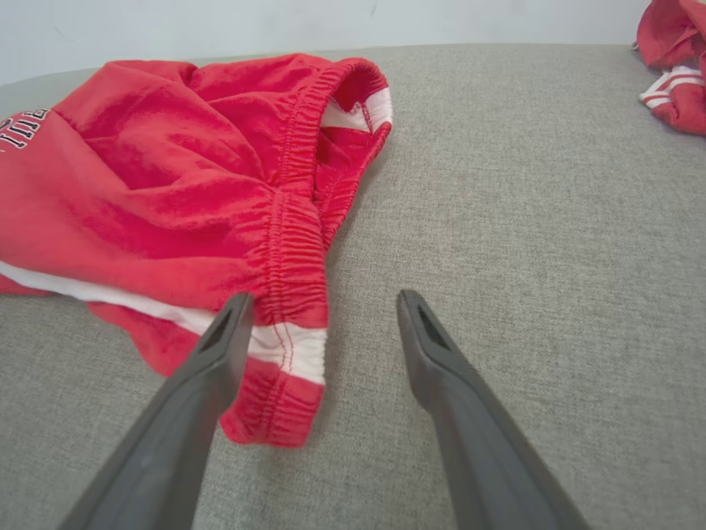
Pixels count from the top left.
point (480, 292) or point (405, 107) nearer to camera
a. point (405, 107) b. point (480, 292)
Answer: b. point (480, 292)
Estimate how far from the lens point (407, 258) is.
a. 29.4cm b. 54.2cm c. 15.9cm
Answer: c. 15.9cm
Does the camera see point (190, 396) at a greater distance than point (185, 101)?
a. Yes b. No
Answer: b. No
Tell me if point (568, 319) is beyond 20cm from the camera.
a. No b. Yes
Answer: a. No
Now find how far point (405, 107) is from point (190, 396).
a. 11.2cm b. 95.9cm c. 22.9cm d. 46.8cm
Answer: c. 22.9cm
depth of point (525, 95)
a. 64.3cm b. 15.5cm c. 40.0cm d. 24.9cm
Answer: d. 24.9cm
